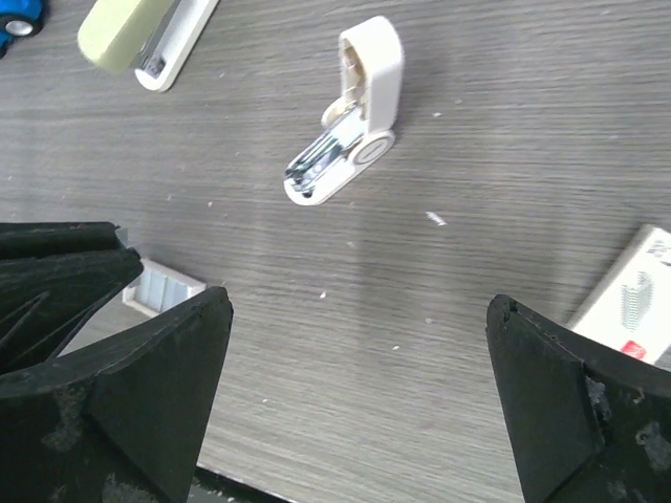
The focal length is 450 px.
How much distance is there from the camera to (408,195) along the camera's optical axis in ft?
0.745

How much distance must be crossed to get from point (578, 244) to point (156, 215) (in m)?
0.254

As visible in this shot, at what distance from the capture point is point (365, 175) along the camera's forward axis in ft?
0.779

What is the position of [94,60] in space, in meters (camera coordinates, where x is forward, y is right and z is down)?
(0.255, -0.131, -0.104)

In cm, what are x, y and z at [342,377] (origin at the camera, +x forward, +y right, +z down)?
(25.0, 0.4, 7.0)

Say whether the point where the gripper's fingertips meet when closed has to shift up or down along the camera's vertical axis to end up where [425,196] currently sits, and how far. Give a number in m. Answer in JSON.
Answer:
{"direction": "up", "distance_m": 0.045}

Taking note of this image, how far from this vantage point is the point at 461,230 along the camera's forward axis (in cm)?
21.5

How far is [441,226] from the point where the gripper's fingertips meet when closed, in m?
0.089

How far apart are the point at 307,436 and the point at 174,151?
0.195m

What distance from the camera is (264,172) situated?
10.49 inches

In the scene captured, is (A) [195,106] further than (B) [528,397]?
Yes

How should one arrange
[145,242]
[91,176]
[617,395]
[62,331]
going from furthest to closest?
[91,176]
[145,242]
[62,331]
[617,395]

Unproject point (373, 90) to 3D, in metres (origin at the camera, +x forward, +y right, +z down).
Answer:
(0.174, 0.015, -0.062)

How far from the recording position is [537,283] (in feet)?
0.658

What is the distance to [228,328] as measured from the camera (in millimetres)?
152

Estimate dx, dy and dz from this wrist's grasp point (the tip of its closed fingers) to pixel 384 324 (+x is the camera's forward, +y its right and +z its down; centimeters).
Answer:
(8.7, 1.9, 2.1)

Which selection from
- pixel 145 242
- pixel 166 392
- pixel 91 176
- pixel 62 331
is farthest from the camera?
pixel 91 176

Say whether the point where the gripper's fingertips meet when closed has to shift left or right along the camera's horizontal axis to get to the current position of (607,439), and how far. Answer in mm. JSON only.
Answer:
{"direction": "right", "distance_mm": 39}

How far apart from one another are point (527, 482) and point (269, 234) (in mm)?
192

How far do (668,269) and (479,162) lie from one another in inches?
3.52

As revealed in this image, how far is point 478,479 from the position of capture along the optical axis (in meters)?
0.217

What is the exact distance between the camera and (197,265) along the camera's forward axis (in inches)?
11.57

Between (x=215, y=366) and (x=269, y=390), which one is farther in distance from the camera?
(x=269, y=390)

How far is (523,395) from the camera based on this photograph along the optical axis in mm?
112

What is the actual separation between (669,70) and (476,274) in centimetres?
11.5

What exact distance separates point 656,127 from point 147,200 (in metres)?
0.291
